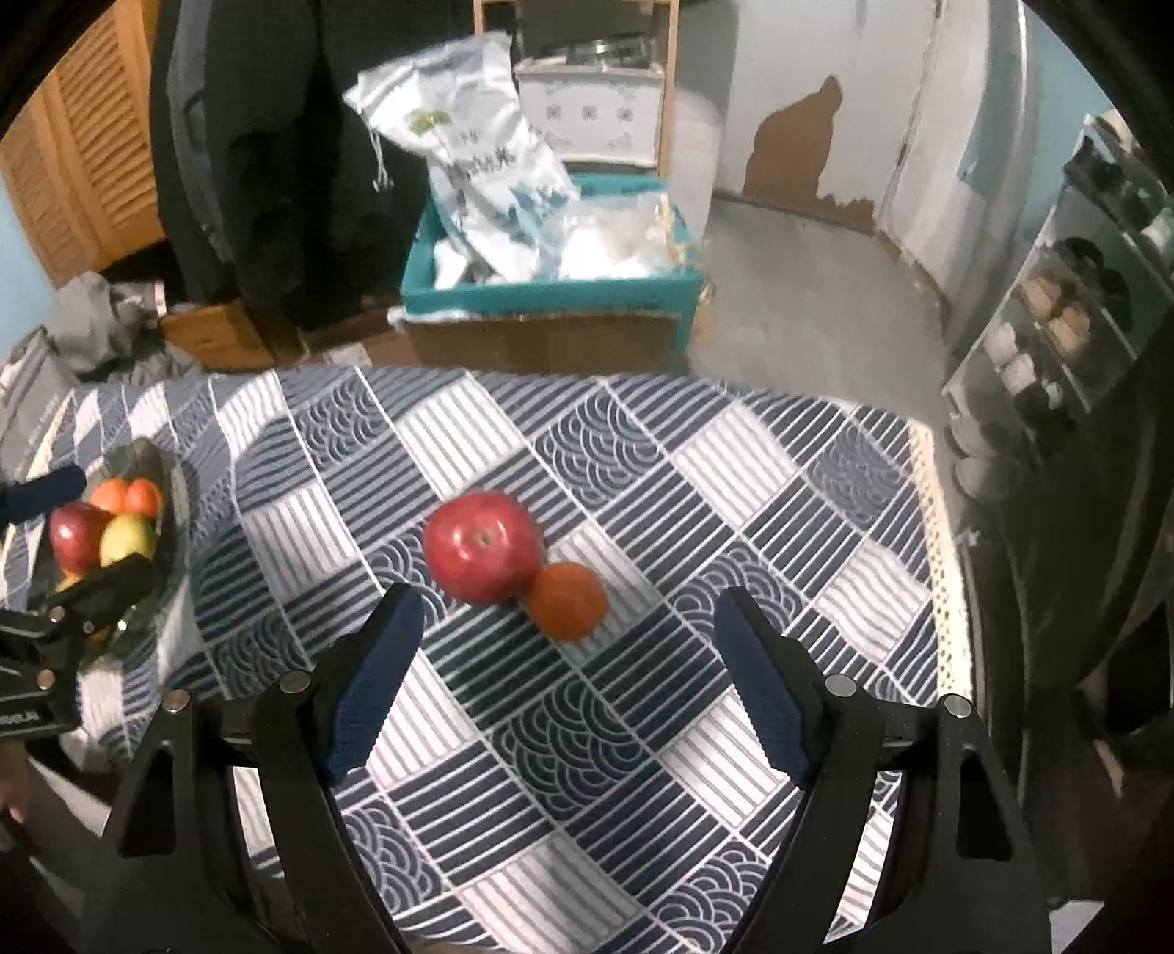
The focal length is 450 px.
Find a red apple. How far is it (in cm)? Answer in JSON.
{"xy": [483, 541], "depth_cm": 24.1}
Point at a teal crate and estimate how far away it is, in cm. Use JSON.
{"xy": [674, 293], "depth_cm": 47.3}
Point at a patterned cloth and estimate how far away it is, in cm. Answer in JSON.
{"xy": [544, 796], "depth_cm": 21.2}
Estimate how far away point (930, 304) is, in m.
1.061
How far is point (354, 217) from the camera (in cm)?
52.8
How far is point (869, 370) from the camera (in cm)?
89.4
